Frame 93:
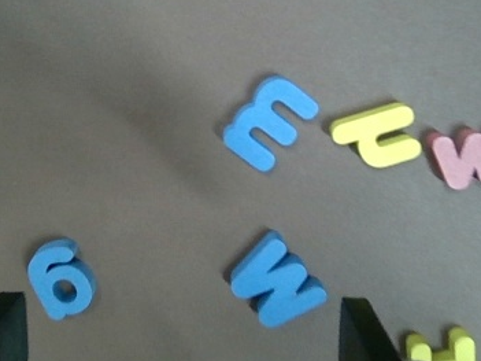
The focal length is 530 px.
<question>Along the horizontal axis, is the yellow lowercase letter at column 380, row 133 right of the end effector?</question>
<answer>Yes.</answer>
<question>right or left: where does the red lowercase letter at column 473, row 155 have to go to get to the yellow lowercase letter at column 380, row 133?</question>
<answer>Left.</answer>
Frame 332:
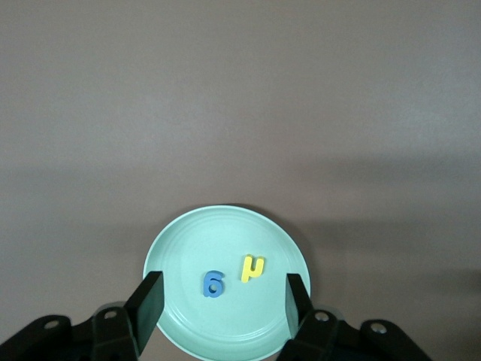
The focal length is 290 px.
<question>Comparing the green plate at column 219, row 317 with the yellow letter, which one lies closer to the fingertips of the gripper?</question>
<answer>The yellow letter.</answer>
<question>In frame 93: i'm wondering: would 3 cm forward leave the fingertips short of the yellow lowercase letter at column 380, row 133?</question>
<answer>Yes.</answer>
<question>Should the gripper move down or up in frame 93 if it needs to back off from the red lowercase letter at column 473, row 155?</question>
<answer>Down.</answer>
